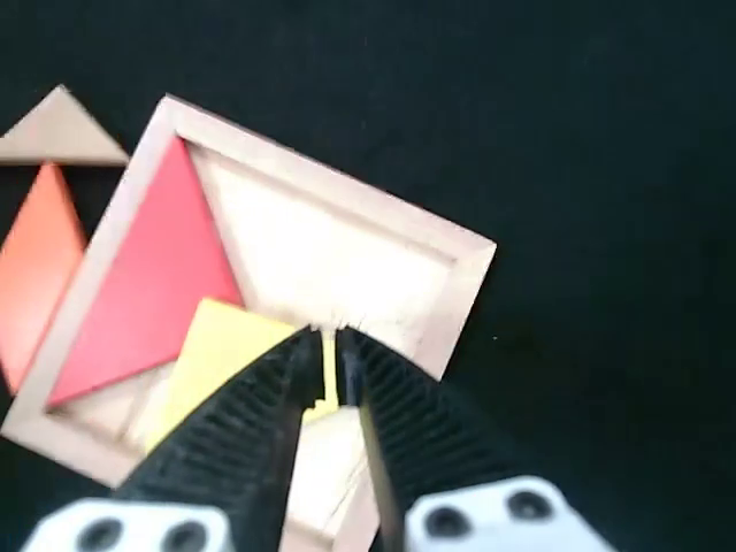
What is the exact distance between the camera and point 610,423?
177 millimetres

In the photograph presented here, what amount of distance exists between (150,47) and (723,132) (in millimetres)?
205

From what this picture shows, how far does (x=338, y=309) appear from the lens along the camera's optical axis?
177 millimetres

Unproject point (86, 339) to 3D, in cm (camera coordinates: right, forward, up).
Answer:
(-8.9, 17.1, -2.3)

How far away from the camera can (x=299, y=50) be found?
0.607ft

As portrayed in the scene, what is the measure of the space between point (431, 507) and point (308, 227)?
0.117 metres

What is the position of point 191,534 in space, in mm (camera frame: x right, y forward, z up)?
(-24, 74, -37)

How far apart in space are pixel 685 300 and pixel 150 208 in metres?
0.185

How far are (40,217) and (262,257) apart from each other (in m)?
0.073

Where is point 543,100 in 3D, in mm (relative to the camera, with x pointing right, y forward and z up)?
(64, 185, 59)

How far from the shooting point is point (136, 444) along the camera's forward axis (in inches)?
6.76

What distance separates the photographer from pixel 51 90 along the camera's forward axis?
18.2 centimetres

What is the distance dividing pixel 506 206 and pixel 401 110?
0.050m

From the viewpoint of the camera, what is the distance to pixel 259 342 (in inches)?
6.54

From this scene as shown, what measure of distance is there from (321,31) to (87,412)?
0.152m

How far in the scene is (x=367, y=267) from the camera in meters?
0.178

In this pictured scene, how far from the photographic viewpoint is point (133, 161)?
17.6cm

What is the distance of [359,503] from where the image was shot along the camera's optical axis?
0.171 metres
